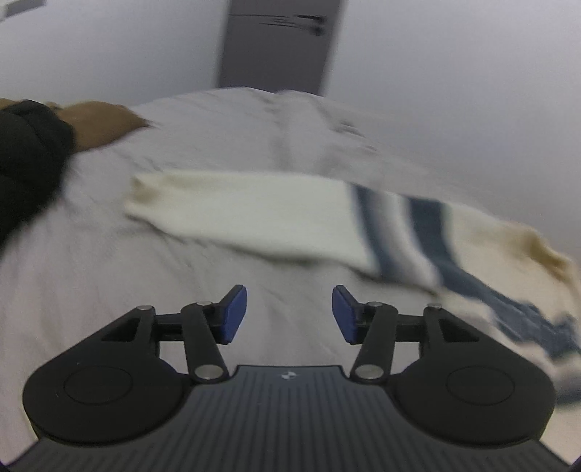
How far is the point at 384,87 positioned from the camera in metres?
1.057

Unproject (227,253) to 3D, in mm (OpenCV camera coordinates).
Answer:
(-58, 20, 250)

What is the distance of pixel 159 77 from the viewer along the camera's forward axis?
4.584 feet

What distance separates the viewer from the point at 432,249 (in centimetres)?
37.5

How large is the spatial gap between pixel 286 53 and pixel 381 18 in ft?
1.865

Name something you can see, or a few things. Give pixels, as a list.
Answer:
- black garment [25, 159]
- grey bedcover [108, 275]

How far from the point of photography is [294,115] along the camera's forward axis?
53.3cm

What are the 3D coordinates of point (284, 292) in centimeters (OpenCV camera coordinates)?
(-0.6, 5.1, 23.5)

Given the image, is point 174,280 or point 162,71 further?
point 162,71

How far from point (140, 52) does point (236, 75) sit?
653mm

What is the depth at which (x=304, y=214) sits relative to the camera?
12.45 inches

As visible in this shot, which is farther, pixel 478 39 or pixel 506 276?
pixel 478 39

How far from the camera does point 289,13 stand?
3.758ft

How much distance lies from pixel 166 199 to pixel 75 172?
177mm

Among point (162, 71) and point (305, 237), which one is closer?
point (305, 237)

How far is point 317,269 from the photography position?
0.868ft

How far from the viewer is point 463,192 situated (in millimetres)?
607

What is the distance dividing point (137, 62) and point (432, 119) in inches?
62.61
